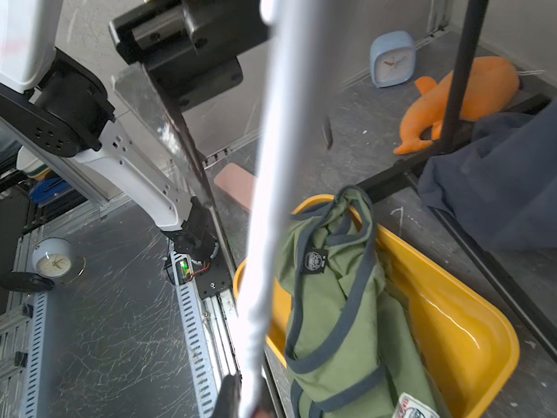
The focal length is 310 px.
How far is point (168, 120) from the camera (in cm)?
16.6
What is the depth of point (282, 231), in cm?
7.3
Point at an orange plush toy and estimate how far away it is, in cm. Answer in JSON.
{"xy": [492, 85], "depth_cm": 54.6}
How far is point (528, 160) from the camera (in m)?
0.272
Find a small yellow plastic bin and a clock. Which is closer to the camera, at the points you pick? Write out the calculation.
Small yellow plastic bin: pixel (465, 336), depth ≈ 43.8 cm
Clock: pixel (392, 50), depth ≈ 66.4 cm
Depths: 43.8 < 66.4
Closer: small yellow plastic bin
